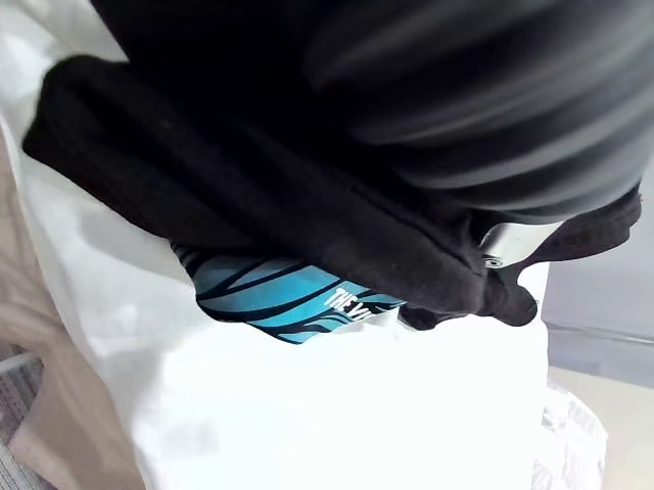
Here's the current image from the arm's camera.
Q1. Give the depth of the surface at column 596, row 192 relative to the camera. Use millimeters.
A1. 62 mm from the camera.

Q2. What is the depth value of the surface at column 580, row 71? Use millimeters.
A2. About 49 mm.

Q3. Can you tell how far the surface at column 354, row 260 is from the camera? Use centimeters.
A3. It's about 6.9 cm away.

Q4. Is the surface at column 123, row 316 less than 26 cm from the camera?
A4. Yep.

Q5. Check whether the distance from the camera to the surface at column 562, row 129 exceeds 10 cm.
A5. Nope.

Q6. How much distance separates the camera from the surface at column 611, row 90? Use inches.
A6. That's 2.0 in.

